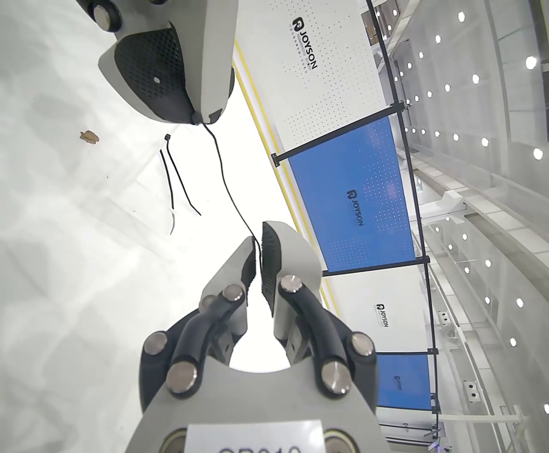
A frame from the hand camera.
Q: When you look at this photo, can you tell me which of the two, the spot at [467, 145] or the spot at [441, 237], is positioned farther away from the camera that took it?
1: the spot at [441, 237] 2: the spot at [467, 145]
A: 1
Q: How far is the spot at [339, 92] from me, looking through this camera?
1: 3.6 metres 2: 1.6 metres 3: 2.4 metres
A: 2
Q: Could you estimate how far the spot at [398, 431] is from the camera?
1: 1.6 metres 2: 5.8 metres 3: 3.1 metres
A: 3
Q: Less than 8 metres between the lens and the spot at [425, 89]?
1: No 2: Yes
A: 2
